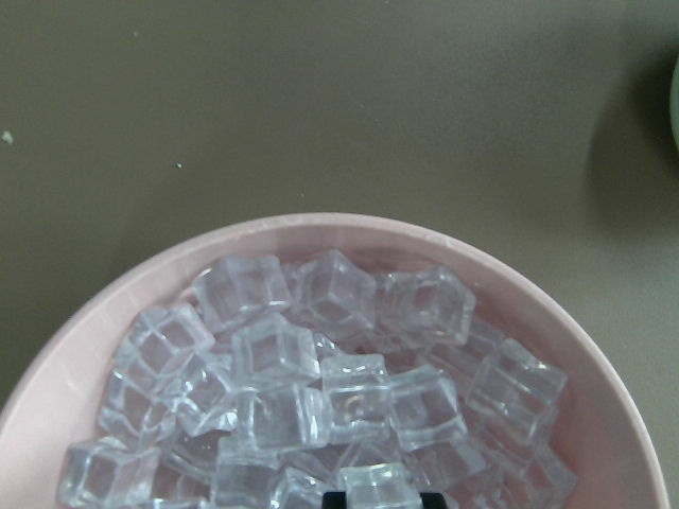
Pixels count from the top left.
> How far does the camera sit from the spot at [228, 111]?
9.5 inches
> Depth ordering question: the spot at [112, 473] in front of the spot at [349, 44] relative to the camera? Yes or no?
yes
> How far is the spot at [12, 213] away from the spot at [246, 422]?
6.4 inches
